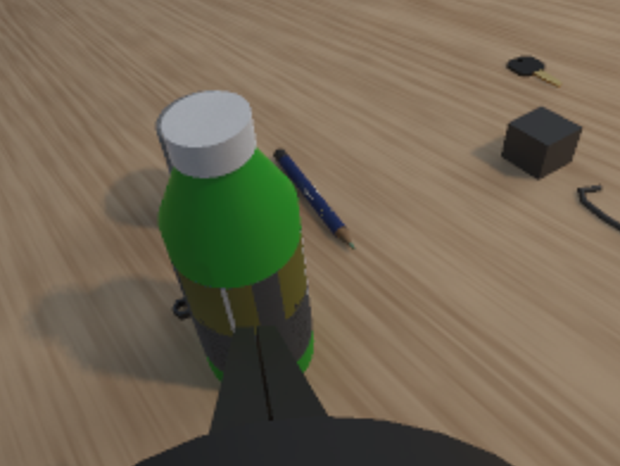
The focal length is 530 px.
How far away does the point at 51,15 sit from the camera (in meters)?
0.545

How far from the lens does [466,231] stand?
31.1cm

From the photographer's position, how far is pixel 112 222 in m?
0.327

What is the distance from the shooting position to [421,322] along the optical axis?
27.7 cm

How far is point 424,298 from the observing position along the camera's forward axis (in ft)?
0.935

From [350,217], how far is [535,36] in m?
0.238

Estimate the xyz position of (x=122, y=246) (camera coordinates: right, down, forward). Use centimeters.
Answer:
(-11.5, 0.8, 31.4)

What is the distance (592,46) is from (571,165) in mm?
138

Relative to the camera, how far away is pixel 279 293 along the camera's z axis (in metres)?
0.205

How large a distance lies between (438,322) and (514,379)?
3.7cm

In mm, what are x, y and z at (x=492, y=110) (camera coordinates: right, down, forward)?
(121, -85, 377)

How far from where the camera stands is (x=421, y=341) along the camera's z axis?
0.270m

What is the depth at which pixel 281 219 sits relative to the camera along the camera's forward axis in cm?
18.6
